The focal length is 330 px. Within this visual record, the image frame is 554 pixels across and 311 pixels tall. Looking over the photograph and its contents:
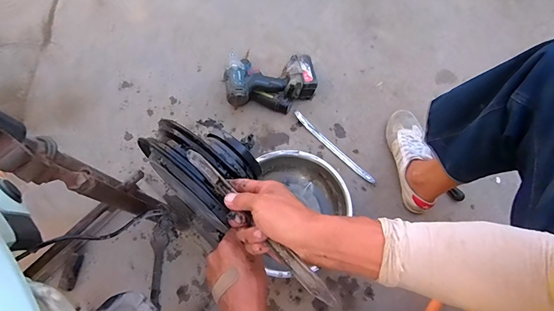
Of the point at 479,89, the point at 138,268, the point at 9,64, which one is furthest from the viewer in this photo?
the point at 9,64

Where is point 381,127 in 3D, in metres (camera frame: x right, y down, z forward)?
(0.287, -0.076, 0.881)

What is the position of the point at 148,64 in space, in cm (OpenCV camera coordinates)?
(-36.6, -26.3, 96.7)

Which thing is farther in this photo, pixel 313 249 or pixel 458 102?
pixel 458 102

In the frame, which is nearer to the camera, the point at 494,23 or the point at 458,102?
the point at 458,102

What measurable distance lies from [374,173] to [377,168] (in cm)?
1.5

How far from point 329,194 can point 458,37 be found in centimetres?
66.6

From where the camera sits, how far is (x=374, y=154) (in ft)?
2.81

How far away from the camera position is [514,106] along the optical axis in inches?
17.32

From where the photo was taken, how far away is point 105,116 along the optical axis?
2.986 ft

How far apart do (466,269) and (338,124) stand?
0.61 meters

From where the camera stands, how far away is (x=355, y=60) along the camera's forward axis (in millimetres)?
957

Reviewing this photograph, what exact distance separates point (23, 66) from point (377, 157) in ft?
3.34

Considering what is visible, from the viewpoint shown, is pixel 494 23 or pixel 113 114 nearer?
pixel 113 114

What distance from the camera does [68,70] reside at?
0.96m

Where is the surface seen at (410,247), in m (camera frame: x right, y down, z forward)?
(0.137, 0.095, 0.332)

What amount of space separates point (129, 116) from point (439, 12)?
0.99 meters

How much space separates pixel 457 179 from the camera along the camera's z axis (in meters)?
0.64

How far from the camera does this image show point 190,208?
56.2cm

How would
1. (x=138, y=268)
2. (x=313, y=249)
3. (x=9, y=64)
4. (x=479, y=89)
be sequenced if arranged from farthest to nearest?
1. (x=9, y=64)
2. (x=138, y=268)
3. (x=479, y=89)
4. (x=313, y=249)

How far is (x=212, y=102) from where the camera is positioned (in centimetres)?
92.5

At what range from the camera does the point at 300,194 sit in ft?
2.68

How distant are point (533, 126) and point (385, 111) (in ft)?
1.59
